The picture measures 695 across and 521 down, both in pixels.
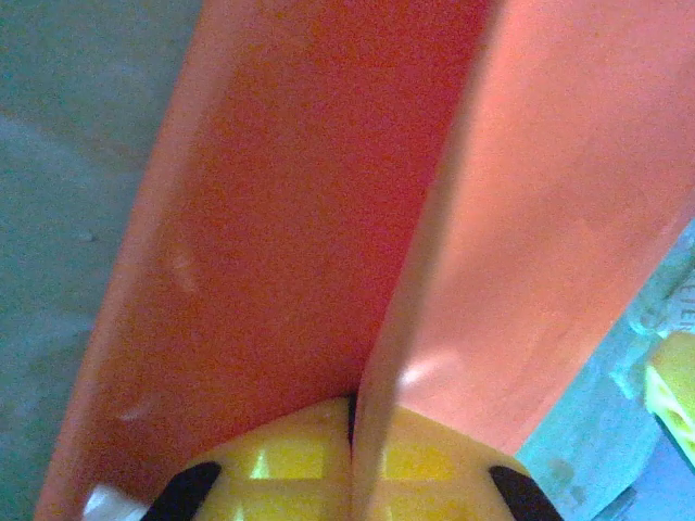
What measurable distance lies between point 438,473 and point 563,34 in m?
0.082

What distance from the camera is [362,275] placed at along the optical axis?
0.246 ft

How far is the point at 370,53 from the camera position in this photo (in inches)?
2.35

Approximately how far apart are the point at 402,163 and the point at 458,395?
0.239ft

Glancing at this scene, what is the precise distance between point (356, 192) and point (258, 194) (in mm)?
16

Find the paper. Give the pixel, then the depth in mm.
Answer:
(304, 217), 64 mm

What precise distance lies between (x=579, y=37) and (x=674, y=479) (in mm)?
718

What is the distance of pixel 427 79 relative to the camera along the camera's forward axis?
2.63 inches

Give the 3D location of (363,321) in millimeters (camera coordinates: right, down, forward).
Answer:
(3, 11, 79)

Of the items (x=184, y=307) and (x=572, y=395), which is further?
(x=572, y=395)

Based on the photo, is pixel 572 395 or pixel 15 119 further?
pixel 572 395

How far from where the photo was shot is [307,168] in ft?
0.202

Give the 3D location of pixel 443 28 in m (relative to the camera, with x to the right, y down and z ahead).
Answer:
(0.015, -0.035, 0.065)

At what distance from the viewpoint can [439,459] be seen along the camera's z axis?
0.068 m

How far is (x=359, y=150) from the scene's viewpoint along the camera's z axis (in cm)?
6.5

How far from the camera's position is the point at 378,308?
0.080m

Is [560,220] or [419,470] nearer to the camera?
[419,470]

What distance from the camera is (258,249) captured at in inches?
2.44
